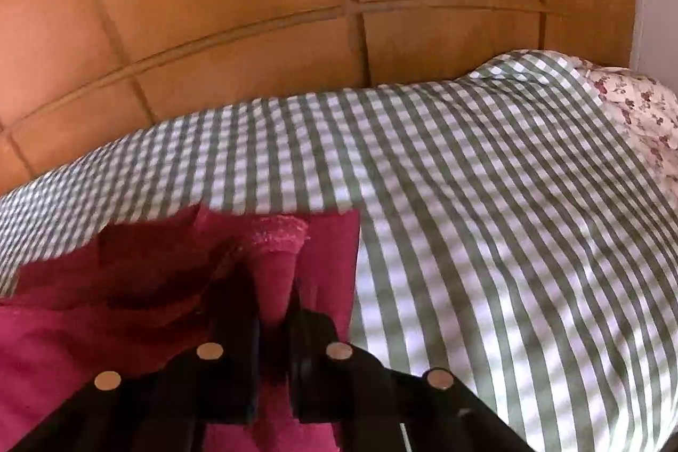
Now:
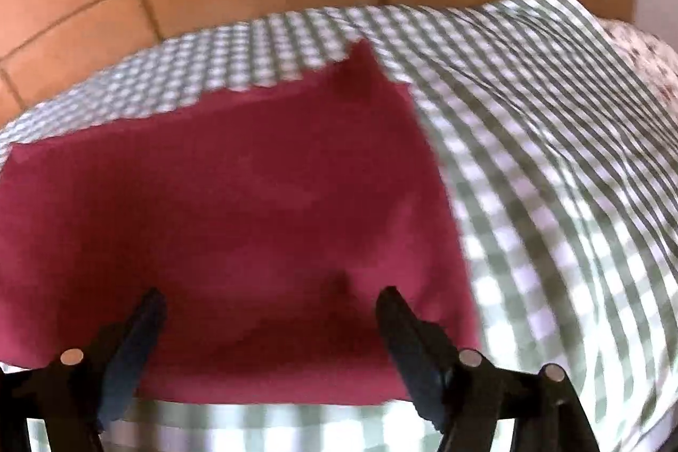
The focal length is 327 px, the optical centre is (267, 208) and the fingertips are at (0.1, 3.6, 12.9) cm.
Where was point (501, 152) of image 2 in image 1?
[439, 286]
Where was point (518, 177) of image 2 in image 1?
[448, 316]
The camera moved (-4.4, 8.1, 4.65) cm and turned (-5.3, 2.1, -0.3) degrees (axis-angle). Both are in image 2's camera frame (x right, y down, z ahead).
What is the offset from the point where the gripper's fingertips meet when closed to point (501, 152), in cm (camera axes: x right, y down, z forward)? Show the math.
Match in image 1: (439, 286)
Lens distortion: too large to triangulate
Estimated depth ≈ 19.3 cm
Right of the camera ≈ 17.2 cm
Down from the camera ≈ -4.1 cm
From the fingertips = (right, down, depth) − fingertips = (17.2, -4.1, 19.3) − (0.1, 3.6, 12.9) = (17.1, -7.7, 6.4) cm
Between the fingers? no
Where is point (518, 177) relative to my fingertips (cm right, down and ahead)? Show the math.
Match in image 1: (448, 316)
Lens distortion: too large to triangulate
Estimated depth ≈ 17.5 cm
Right of the camera ≈ 17.1 cm
Down from the camera ≈ -2.2 cm
From the fingertips = (right, down, depth) − fingertips = (17.1, -2.2, 17.5) − (0.1, 3.6, 12.9) = (17.0, -5.8, 4.6) cm
Between the fingers? no
